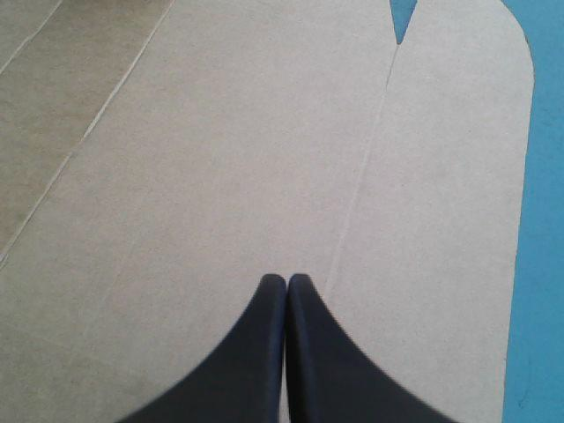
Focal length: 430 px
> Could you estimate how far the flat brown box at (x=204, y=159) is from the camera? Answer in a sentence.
The camera is separated from the flat brown box at (x=204, y=159) by 29.2 centimeters.
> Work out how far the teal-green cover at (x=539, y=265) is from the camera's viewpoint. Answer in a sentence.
Measured from the camera, the teal-green cover at (x=539, y=265) is 25.7 centimeters away.
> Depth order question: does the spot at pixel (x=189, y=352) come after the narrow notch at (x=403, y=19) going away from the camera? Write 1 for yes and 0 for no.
0
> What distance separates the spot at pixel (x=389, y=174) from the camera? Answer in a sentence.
The distance between the lens and the spot at pixel (x=389, y=174) is 28.6 centimeters.
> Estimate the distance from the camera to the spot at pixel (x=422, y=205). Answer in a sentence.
In this image, the depth of the spot at pixel (x=422, y=205) is roughly 27.6 centimeters.
